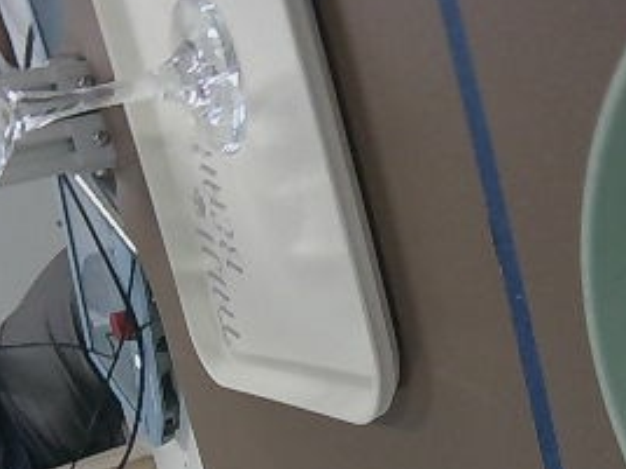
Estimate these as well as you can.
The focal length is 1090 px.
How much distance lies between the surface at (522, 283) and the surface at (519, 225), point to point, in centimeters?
The actual distance between the surface at (522, 283) and the surface at (519, 225) is close to 1.8 centimetres.
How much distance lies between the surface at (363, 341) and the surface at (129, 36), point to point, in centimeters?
The actual distance between the surface at (363, 341) and the surface at (129, 36) is close to 24.1 centimetres.
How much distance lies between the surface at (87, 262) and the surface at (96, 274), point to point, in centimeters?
The actual distance between the surface at (87, 262) and the surface at (96, 274) is close to 2.7 centimetres.
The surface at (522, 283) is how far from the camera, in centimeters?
The surface at (522, 283) is at a depth of 32.5 centimetres.
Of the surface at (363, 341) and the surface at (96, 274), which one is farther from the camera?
Seen from the camera, of the surface at (96, 274) and the surface at (363, 341) the further one is the surface at (96, 274).
